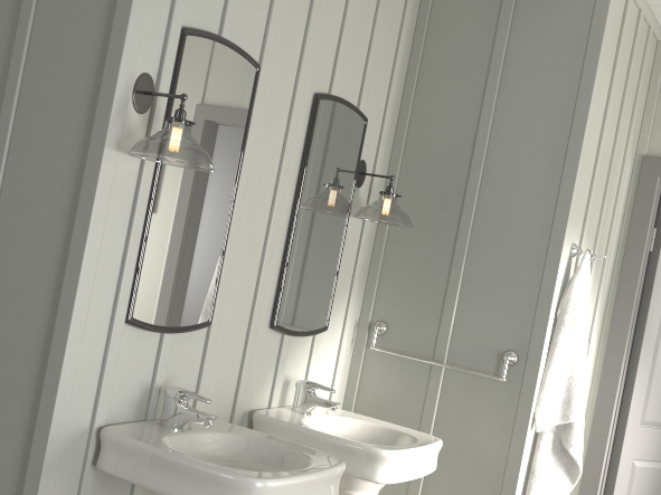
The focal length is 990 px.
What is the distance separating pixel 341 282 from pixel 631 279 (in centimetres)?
152

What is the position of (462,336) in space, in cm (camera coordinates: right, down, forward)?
(51, 35, 389)

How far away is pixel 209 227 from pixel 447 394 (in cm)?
139

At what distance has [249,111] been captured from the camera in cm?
306

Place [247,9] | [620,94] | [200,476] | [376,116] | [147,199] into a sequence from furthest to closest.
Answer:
[620,94]
[376,116]
[247,9]
[147,199]
[200,476]

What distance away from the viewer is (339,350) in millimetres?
3952

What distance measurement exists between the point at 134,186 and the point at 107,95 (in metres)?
0.27

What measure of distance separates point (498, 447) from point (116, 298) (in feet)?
5.82

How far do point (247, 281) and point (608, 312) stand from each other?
2101 millimetres

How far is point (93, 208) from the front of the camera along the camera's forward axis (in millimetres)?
2507

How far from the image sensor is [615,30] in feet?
12.9

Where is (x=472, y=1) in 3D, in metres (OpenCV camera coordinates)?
(0.57, -0.99, 4.00)

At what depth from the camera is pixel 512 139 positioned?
3.88 meters

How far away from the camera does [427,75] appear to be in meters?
4.06

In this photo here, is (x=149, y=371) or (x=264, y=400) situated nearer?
(x=149, y=371)

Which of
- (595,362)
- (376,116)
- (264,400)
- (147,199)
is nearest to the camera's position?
(147,199)

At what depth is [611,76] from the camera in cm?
400

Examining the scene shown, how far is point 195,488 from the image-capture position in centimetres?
249

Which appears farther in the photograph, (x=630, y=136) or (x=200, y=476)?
(x=630, y=136)

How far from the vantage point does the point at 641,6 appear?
13.8ft

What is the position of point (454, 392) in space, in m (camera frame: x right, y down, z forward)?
(0.48, 0.57, 3.89)

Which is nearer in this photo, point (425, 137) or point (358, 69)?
point (358, 69)

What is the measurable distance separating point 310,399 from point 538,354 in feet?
2.90
